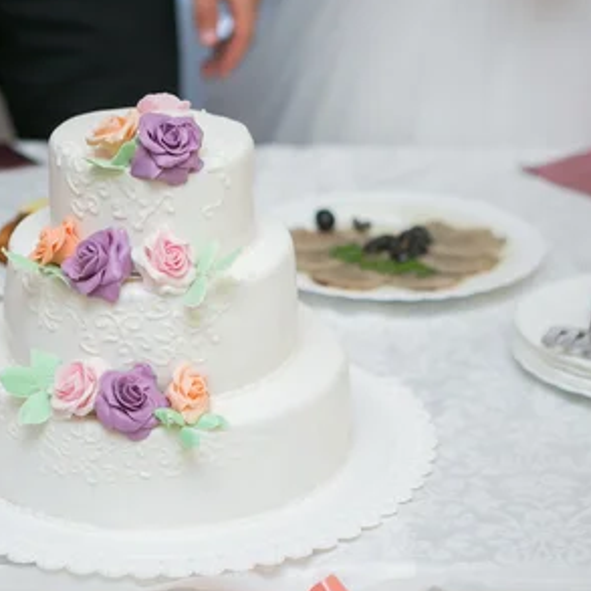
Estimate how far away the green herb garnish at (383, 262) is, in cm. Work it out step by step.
Edge pixels: (333, 248), (434, 275)
Real size: about 11.4 cm
Apparent size = sqrt((434 - 333)^2 + (275 - 248)^2) = 105 px
Focal length: about 1420 px
Depth = focal length * real size / apparent size = 1420 * 11.4 / 105 = 154.2 cm
